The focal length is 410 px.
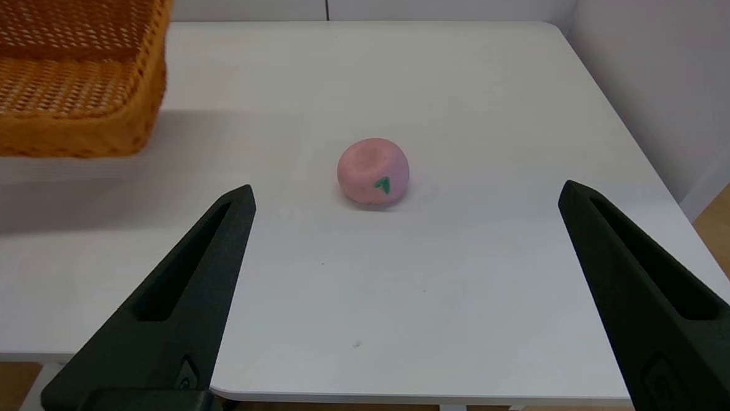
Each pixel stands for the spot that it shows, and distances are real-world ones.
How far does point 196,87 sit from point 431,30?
395 millimetres

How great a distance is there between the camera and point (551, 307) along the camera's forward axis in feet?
1.085

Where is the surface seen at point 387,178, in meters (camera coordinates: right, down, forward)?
(0.020, -0.024, 0.367)

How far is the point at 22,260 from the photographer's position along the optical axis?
32.0 cm

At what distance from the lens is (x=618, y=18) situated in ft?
1.905

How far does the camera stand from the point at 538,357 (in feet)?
0.984

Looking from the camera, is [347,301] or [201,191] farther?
[201,191]

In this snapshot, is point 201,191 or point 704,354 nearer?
point 704,354

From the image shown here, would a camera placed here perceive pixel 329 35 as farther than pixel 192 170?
Yes

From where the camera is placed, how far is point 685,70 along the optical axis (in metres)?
0.460

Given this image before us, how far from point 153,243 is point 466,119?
381mm

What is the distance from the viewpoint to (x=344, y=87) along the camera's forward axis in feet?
1.764

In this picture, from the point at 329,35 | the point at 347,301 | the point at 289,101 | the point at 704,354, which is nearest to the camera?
the point at 704,354

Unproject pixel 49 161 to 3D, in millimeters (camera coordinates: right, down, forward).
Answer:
(-354, -51, 407)

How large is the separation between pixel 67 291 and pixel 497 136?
18.50 inches

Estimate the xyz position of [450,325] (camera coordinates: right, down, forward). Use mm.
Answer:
(67, 94, 313)

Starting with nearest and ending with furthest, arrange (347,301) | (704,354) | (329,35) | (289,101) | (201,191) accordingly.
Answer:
(704,354) < (347,301) < (201,191) < (289,101) < (329,35)

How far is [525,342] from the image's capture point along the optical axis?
1.009ft

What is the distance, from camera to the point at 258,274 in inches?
13.02

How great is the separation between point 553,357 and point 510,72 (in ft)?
1.413

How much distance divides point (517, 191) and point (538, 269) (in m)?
0.098

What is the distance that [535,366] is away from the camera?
295 mm

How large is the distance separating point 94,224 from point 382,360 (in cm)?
29.4
